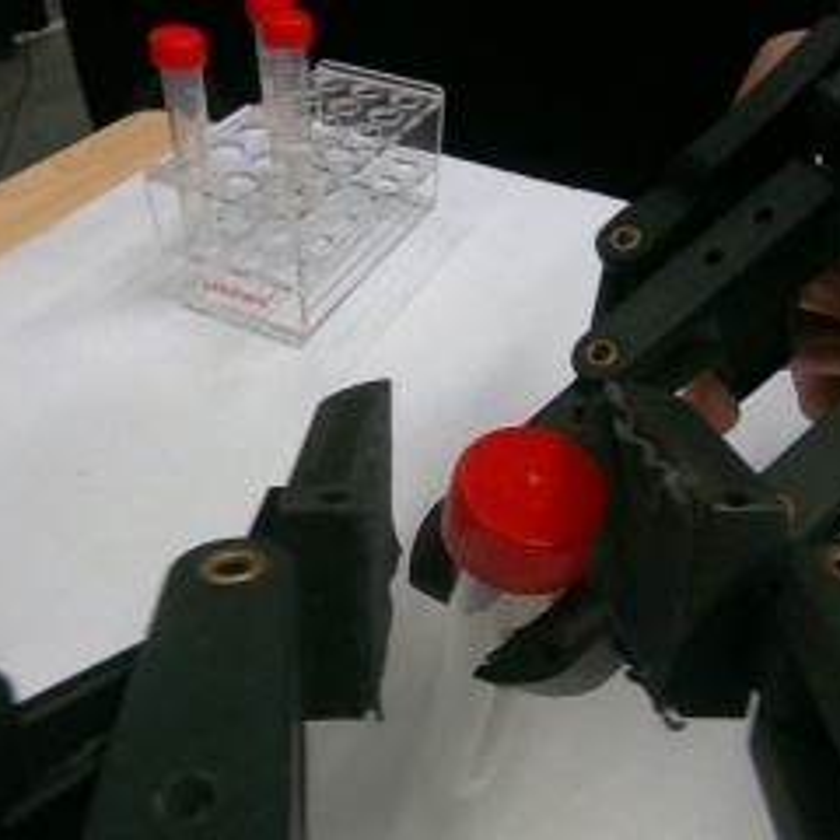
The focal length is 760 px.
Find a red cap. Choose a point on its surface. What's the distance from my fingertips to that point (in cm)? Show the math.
Where the fingertips would meet: at (492, 472), depth ≈ 11.4 cm
Red cap: at (526, 498), depth ≈ 9.8 cm
Forward = object depth − fingertip depth = 9.8 − 11.4 = -1.6 cm
Right of the fingertips ≈ 0.3 cm
Down from the fingertips ≈ 0.2 cm
Straight-line distance = √(forward² + right² + down²) = √((-1.6)² + 0.3² + 0.2²) = 1.6 cm
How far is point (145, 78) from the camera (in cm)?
136.2
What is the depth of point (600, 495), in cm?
10.1
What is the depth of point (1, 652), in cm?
25.0
